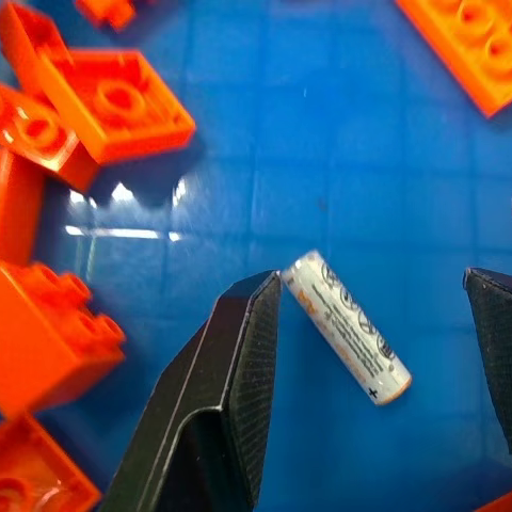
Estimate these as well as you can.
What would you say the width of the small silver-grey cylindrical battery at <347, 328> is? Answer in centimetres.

Around 1.3 cm, I'd say.

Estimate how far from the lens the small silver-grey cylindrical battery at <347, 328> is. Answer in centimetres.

11.8 cm from the camera.

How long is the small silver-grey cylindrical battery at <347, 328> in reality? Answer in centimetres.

4.8 cm or so.

